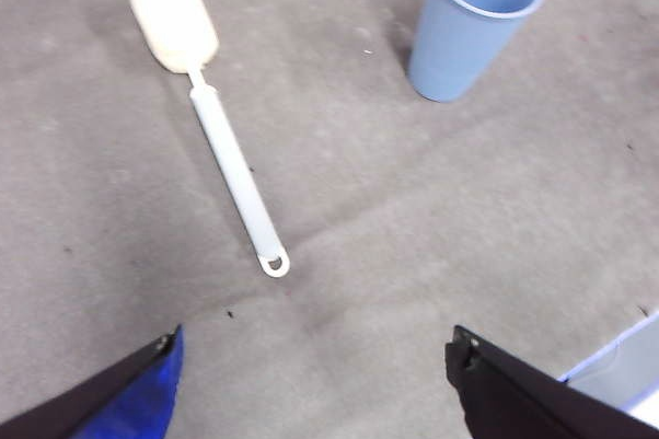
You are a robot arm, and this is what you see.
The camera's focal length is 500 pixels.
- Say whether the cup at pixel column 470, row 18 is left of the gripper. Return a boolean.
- false
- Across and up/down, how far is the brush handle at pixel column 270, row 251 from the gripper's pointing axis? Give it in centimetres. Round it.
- The gripper should go 3 centimetres to the left and 6 centimetres down.
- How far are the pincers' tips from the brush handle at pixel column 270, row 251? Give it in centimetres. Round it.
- 23 centimetres in a straight line.
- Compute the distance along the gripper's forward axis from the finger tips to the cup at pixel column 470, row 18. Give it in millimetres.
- That'd be 276 millimetres.
